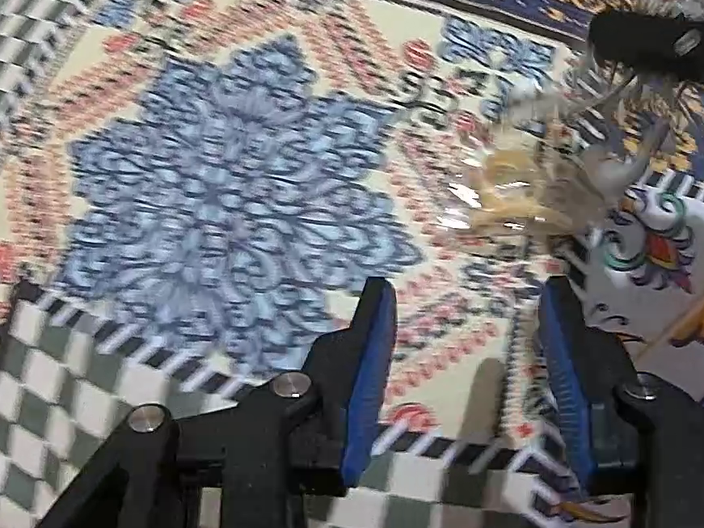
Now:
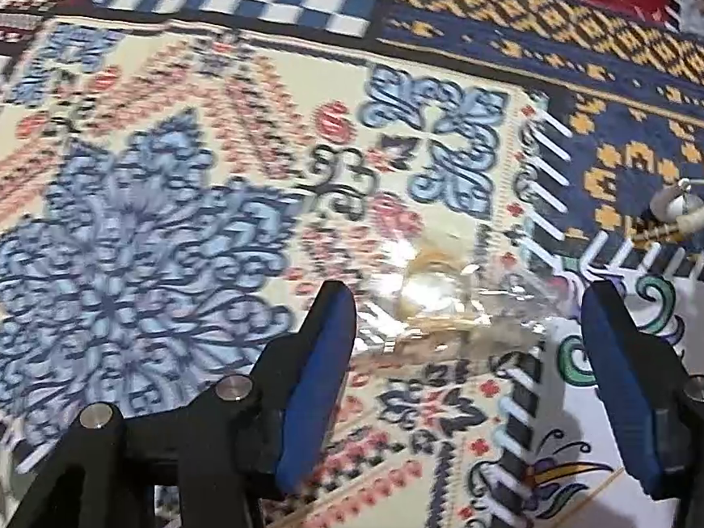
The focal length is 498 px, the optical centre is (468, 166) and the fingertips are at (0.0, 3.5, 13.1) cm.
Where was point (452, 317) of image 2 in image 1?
[519, 207]
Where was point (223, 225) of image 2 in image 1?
[327, 128]
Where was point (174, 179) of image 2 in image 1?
[279, 90]
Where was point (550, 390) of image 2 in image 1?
[595, 271]
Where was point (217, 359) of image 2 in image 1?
[322, 236]
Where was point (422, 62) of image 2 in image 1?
[487, 17]
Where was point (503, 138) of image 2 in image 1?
[552, 80]
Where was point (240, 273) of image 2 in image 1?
[343, 166]
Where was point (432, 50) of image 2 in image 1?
[494, 9]
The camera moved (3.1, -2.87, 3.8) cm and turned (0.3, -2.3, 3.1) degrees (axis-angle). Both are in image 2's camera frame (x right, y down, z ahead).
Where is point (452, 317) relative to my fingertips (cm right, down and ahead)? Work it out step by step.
Same point in image 1: (519, 207)
Lens distortion: small
With the camera's turn undone = (519, 207) rotated by (-0.3, 2.3, -3.1) degrees = (542, 206)
Disparity in y = 206 - 317 = -111 px
Pixels from centre = 206 - 166 = 40 px
Depth = (focal length * move down - pixels from centre * move ahead) / disparity = (498 * (-2.87) - 40 * 3.8) / (-111) = (-1429.26 - 152) / (-111) = -1581.26 / (-111) = 14.2 cm
Right of the camera: about -0.5 cm
Down from the camera: about 4.5 cm
From the fingertips = (right, down, depth) - fingertips = (-0.5, 4.5, 14.2) - (0.0, 3.5, 13.1) = (-0.5, 1.0, 1.1) cm
If I closed now, would that point be between the fingertips? maybe
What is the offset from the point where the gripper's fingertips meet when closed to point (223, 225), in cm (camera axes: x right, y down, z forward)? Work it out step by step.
Same point in image 1: (327, 128)
Lens distortion: too large to triangulate
Depth by eye: about 14.0 cm
Right of the camera: about -7.6 cm
Down from the camera: about 1.8 cm
From the fingertips = (right, down, depth) - fingertips = (-7.6, 1.8, 14.0) - (0.0, 3.5, 13.1) = (-7.6, -1.7, 0.9) cm
If I closed now, would that point be between the fingertips? no
